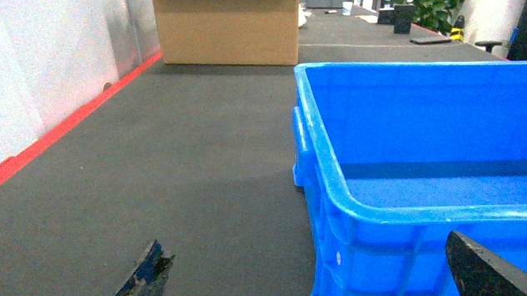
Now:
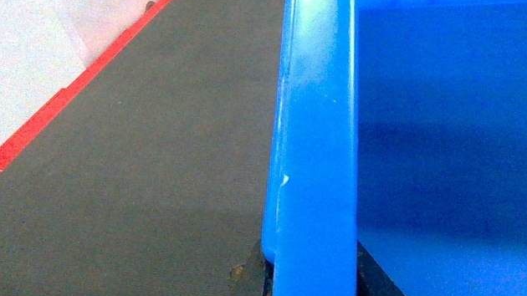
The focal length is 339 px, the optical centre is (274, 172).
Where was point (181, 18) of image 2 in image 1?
[141, 97]
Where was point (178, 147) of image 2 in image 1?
[152, 206]
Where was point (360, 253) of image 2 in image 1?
on the gripper
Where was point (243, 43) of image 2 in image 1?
[206, 117]
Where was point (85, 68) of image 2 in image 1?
[38, 139]
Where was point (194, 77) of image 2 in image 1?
[161, 144]
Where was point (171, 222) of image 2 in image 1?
hidden
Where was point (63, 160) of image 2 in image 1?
[13, 226]
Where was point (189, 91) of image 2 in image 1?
[157, 156]
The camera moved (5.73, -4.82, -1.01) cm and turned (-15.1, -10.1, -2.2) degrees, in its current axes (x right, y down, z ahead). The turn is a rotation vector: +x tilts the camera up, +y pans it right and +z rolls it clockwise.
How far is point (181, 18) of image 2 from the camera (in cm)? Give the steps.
Same point in image 1: (141, 97)
Lens distortion: small
With the camera's turn undone = (141, 97) rotated by (15.1, 10.1, 2.2) degrees = (202, -2)
Parallax in x = 202 − 181 = 21 px
Pixels from centre = 202 − 274 = -72 px
Depth = (focal length × move right − pixels from centre × move ahead) / parallax = (339 × 5.73 − (-72) × (-1.01)) / 21 = (1942.47 − 72.72) / 21 = 1869.75 / 21 = 89.0 cm
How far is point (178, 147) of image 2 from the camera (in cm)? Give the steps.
Same point in image 1: (152, 206)
Lens distortion: small
With the camera's turn undone = (152, 206) rotated by (15.1, 10.1, 2.2) degrees = (216, 113)
Parallax in x = 216 − 178 = 38 px
Pixels from centre = 216 − 274 = -58 px
Depth = (focal length × move right − pixels from centre × move ahead) / parallax = (339 × 5.73 − (-58) × (-1.01)) / 38 = (1942.47 − 58.58) / 38 = 1883.89 / 38 = 49.6 cm
